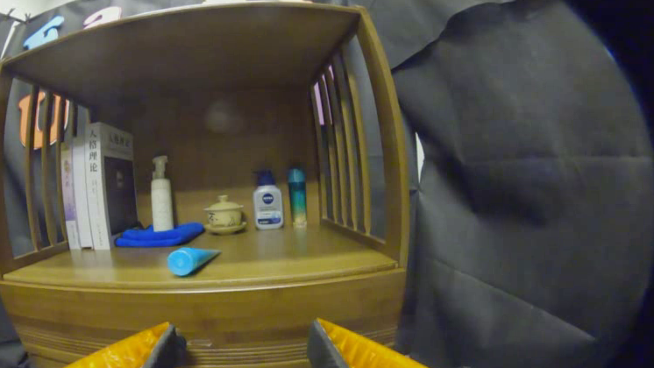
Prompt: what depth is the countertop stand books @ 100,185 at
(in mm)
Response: 370 millimeters

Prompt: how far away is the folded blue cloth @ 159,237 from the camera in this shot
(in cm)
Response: 41.7 centimeters

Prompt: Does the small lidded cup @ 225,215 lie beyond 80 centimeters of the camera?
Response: no

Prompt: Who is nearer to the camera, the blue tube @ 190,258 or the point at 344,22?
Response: the blue tube @ 190,258

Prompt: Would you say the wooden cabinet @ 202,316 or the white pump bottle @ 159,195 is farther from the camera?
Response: the white pump bottle

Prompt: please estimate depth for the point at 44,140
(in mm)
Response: 300 millimeters

